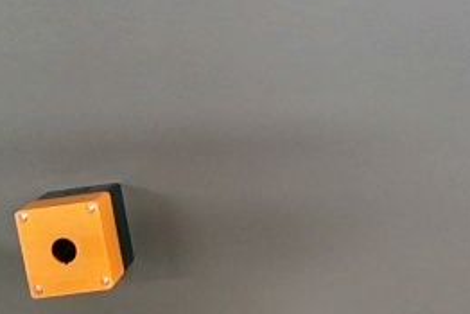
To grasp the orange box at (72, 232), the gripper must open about 9 cm.
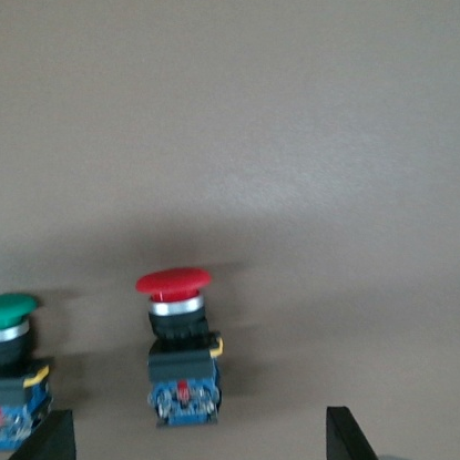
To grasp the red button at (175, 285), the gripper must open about 2 cm.
